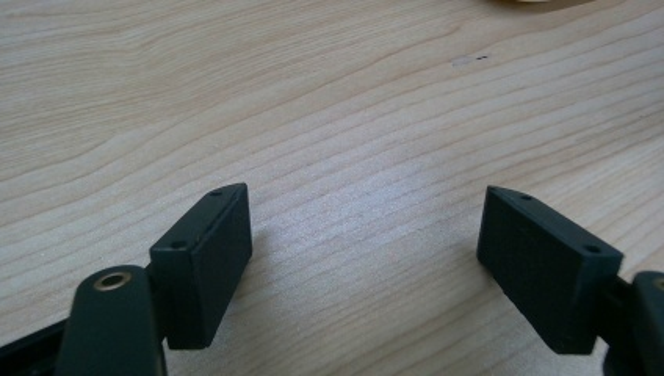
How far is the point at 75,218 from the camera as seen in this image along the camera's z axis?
0.112 meters

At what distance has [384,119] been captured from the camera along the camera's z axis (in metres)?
0.132

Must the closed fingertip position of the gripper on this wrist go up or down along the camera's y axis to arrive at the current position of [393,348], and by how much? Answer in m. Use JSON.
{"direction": "down", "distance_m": 0.037}

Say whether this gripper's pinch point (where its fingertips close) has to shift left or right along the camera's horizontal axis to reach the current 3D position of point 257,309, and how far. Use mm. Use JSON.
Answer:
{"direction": "left", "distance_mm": 31}

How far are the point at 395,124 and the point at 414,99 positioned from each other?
1.5 centimetres

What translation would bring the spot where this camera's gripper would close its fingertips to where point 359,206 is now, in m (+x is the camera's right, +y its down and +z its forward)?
(0.000, -0.002, 0.001)

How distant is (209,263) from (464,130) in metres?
0.104

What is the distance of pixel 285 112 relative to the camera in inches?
5.27

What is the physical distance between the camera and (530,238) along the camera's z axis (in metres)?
0.073

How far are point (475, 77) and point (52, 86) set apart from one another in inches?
6.94

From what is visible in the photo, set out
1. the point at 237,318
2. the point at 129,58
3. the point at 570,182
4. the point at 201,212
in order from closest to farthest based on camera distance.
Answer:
the point at 201,212, the point at 237,318, the point at 570,182, the point at 129,58

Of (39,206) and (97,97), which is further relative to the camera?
(97,97)

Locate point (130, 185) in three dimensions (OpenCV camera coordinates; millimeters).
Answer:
(-70, -1, 118)

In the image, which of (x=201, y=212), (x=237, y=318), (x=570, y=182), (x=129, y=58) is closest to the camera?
(x=201, y=212)

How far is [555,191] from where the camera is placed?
11.7 cm

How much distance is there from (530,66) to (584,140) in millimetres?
41

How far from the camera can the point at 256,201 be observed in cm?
11.6

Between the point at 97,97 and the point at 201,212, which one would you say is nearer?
the point at 201,212

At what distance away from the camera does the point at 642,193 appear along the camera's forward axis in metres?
0.116

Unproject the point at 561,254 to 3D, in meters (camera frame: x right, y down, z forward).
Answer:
(0.044, 0.013, 0.065)

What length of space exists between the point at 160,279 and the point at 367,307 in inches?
2.28

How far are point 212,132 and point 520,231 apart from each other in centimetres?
10.7

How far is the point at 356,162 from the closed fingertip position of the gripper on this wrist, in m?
0.019

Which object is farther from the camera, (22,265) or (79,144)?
(79,144)

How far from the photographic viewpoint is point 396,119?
0.132m

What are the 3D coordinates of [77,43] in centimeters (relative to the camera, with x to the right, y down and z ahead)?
(-11.5, -6.6, 15.3)

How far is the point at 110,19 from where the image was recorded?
0.160m
